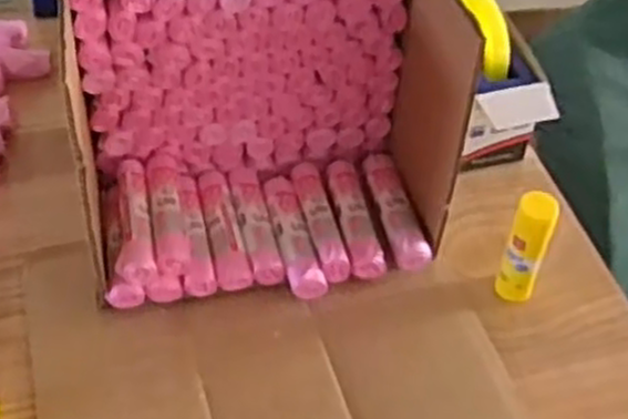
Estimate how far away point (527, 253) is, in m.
0.693
